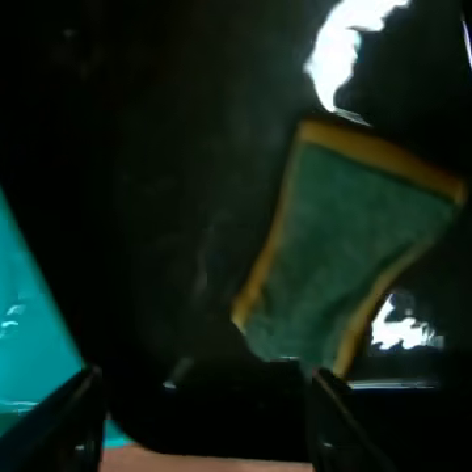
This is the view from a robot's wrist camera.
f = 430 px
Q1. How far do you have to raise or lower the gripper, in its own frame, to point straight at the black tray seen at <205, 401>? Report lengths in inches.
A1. For the arm to point straight at the black tray seen at <205, 401>, its up/down shift in gripper coordinates is 4.1 inches down.

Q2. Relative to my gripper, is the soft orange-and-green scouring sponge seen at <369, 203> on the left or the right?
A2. From what I can see, right.

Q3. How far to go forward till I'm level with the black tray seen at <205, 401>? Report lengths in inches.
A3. I'd say 3.8 inches.

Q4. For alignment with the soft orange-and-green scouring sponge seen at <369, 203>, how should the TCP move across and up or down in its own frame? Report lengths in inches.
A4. The gripper should go 2.1 inches to the right and 0.9 inches up.

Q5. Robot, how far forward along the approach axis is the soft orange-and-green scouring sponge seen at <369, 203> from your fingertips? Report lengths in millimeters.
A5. 59 millimeters ahead.

